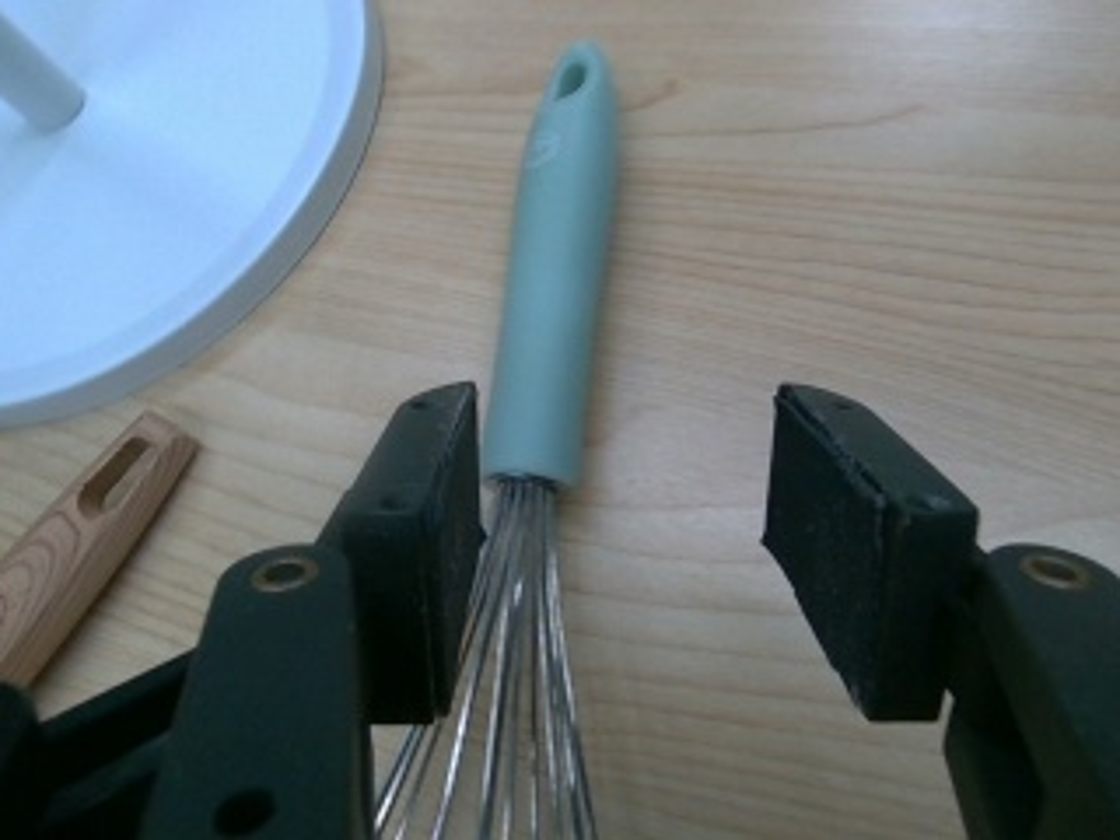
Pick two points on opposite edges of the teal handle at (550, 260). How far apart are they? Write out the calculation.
True span ≈ 2.3 cm
Opposite edges: (511, 255), (605, 268)
Apparent span = √((605 − 511)² + (268 − 255)²) = 95 px
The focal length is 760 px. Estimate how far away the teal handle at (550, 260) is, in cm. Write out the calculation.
Distance from the camera = focal length × true span / apparent span = 760 × 2.3 / 95 = 18.4 cm
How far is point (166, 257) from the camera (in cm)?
21.4
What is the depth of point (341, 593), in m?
0.07
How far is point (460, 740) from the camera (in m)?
0.16
